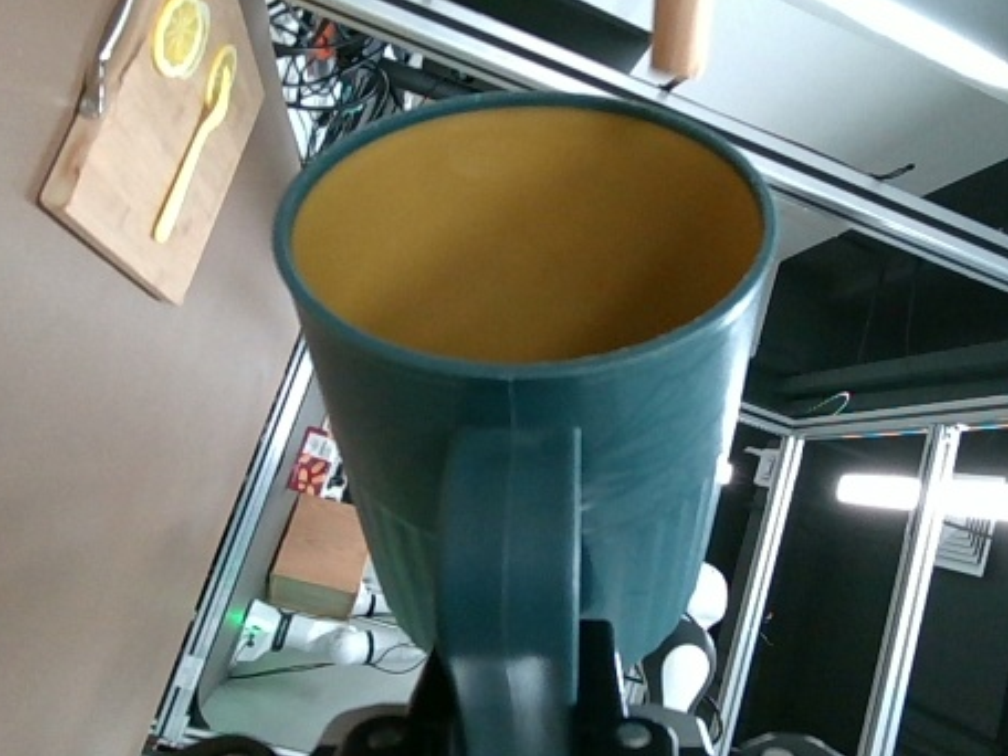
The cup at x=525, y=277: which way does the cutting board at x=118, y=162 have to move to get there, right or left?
right

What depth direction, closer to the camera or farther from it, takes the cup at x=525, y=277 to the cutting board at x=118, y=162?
farther

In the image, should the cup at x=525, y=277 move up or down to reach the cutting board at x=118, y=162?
up

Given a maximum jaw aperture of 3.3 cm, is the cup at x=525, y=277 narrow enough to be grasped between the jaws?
nope

